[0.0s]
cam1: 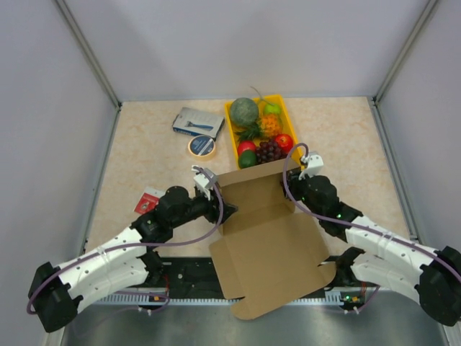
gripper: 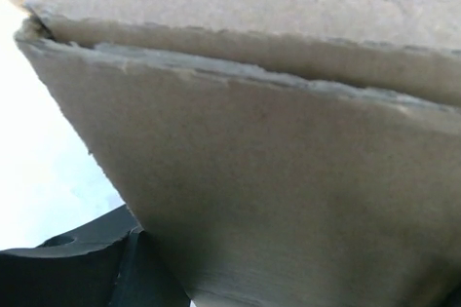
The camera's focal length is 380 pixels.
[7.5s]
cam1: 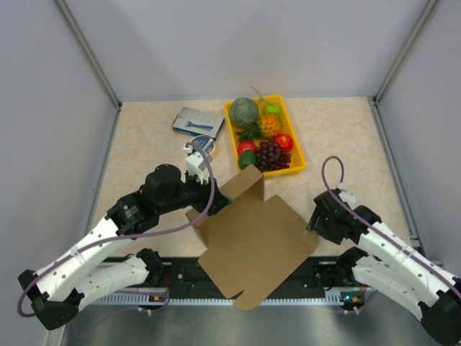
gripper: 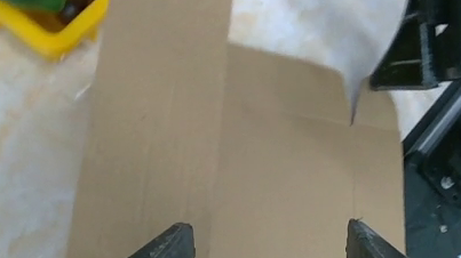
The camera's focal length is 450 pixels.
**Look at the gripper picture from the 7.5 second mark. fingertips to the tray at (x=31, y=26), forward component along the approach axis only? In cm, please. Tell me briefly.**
Estimated 19.4 cm.

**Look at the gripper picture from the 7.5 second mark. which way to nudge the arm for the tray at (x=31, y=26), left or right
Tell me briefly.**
Left!

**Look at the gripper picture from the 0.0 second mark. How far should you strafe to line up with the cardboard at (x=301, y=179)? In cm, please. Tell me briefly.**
About 0.3 cm right.

